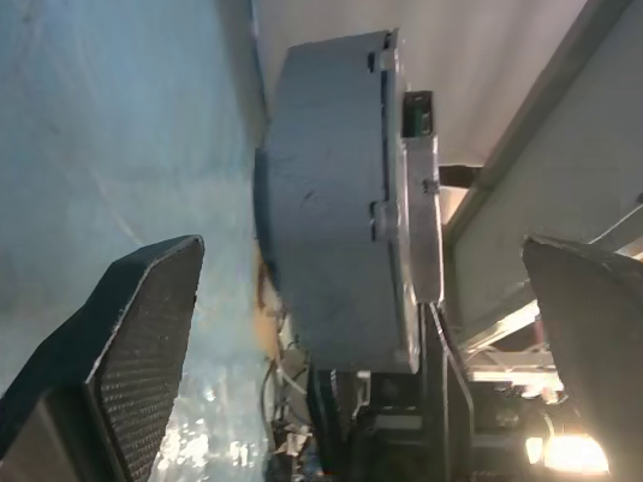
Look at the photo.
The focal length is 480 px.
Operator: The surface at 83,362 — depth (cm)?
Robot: 6.0cm
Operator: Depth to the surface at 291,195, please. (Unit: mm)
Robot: 89mm
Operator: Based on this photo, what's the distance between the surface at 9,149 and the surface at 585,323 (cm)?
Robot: 15.0cm
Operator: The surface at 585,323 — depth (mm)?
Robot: 83mm
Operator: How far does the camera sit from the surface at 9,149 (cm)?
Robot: 13.3cm
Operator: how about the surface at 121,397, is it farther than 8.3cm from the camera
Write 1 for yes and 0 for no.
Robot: 0
